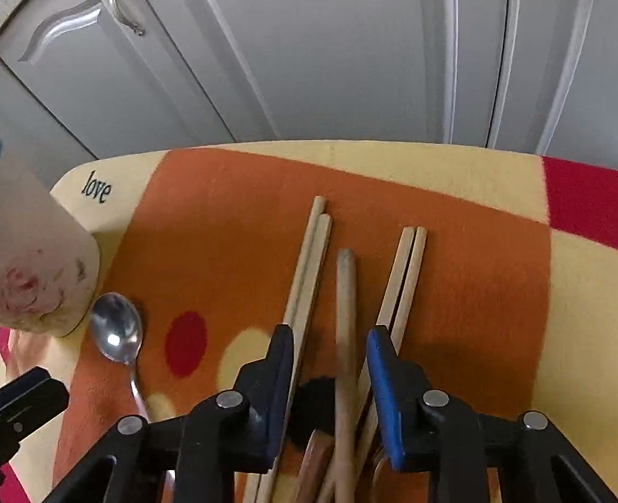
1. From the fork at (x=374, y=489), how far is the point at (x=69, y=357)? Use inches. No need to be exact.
9 in
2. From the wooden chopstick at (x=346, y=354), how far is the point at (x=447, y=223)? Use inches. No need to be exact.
3 in
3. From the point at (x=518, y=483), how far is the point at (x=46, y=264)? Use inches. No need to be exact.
10 in
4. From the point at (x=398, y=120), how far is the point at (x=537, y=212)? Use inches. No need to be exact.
15 in
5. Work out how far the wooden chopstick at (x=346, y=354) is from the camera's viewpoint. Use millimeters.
137 mm
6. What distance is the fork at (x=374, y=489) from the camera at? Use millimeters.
111 mm
